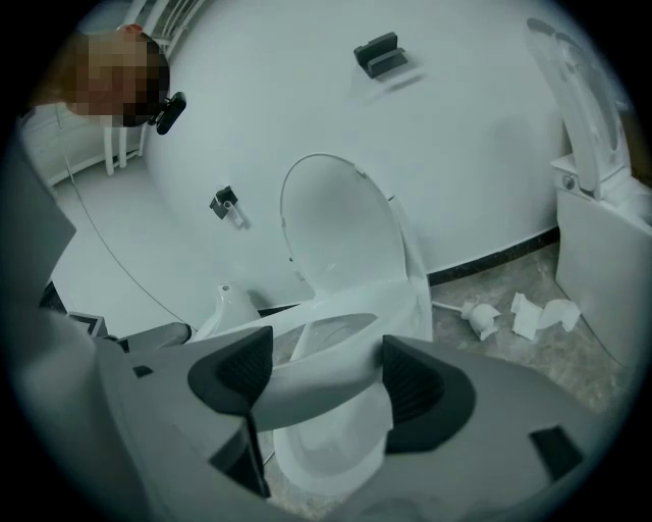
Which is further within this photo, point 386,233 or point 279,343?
point 279,343

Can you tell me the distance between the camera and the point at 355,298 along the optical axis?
418 mm

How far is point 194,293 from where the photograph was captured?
1.272 meters

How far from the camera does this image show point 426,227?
618mm

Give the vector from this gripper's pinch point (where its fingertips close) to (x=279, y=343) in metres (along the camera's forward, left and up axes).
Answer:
(0.965, 0.363, -0.604)

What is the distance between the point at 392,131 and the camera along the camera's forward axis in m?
0.458

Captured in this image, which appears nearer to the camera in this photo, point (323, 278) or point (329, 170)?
point (329, 170)

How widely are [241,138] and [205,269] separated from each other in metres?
1.412

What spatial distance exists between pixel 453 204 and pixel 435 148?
0.239 meters

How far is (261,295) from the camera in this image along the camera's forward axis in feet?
4.464

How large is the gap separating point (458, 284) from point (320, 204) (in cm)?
80.1

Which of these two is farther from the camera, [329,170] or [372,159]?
[372,159]

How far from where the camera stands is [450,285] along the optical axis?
0.682m

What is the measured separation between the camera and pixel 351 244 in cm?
41.2

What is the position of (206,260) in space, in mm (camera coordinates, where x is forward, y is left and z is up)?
(1411, 1308, -29)

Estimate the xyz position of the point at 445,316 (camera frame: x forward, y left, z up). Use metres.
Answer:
(0.575, -0.536, -0.267)

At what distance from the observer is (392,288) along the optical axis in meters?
0.352

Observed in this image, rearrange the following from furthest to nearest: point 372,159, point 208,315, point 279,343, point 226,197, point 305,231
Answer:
point 208,315, point 279,343, point 226,197, point 372,159, point 305,231

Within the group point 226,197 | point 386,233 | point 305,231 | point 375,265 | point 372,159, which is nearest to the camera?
point 386,233

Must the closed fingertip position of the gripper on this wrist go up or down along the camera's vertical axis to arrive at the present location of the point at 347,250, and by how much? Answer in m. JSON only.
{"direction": "up", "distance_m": 0.074}

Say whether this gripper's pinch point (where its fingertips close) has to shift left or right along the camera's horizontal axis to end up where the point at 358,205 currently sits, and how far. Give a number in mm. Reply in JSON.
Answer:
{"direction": "right", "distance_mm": 83}

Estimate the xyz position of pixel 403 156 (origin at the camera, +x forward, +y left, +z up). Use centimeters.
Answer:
(49.7, -29.4, 39.1)

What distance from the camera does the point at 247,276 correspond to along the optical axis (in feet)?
4.195

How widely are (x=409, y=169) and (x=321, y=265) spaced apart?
504 millimetres

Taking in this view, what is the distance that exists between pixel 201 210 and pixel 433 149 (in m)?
1.562

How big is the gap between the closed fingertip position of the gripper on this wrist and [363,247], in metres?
0.321

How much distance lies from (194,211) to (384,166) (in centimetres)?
149.9
